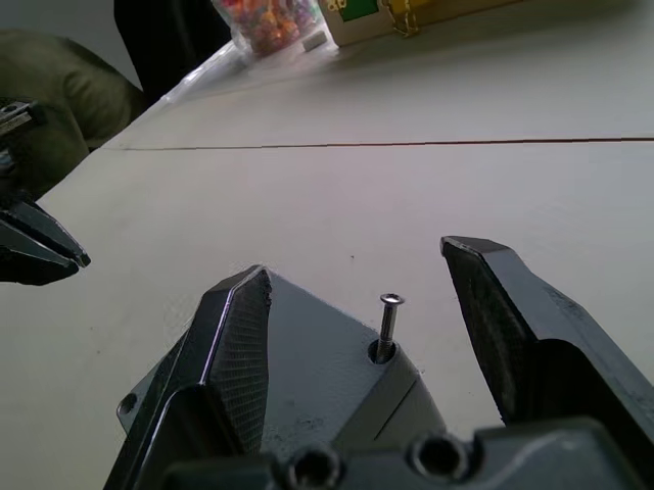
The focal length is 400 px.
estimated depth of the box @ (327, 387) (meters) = 0.10
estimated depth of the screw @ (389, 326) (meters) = 0.09
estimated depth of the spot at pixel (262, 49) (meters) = 0.56
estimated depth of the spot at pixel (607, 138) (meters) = 0.19
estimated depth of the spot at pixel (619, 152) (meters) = 0.18
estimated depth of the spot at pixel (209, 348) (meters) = 0.07
